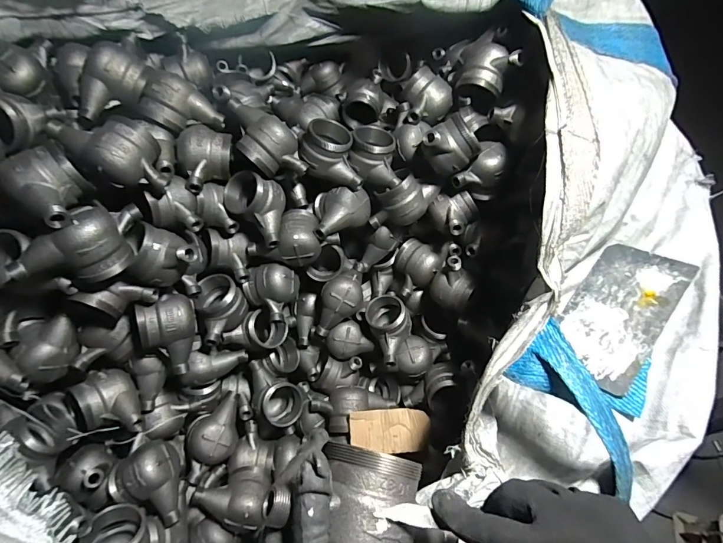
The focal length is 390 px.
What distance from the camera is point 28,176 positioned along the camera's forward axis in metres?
0.476

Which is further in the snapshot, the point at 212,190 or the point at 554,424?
the point at 212,190

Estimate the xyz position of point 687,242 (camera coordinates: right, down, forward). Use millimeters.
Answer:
(498, -45, 598)

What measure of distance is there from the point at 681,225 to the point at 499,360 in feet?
1.308

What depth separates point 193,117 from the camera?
2.125ft

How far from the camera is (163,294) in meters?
0.625

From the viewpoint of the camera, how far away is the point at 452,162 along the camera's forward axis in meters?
0.643

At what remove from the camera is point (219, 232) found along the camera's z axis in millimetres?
687

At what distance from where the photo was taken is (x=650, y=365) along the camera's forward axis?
0.520m

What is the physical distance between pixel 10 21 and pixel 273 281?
55.4 cm

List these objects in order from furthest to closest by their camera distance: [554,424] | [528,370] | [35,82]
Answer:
[35,82] → [554,424] → [528,370]

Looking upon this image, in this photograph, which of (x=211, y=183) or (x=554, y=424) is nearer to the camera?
(x=554, y=424)

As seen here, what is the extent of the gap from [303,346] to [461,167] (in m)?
0.475

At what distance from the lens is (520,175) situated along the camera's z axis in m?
0.645

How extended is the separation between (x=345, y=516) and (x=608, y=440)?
0.309 m

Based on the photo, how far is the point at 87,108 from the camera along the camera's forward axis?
0.591 metres

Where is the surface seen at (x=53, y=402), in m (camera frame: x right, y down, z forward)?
(-0.486, 0.207, 0.619)

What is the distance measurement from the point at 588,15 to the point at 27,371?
1.039m

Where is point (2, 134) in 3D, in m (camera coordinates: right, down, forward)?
(-0.511, -0.195, 0.558)

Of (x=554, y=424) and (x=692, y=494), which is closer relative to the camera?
(x=554, y=424)

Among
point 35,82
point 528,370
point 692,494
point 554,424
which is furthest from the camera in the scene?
point 692,494

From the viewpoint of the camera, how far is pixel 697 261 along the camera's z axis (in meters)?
0.571

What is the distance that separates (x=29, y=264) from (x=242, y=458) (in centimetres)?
46.7
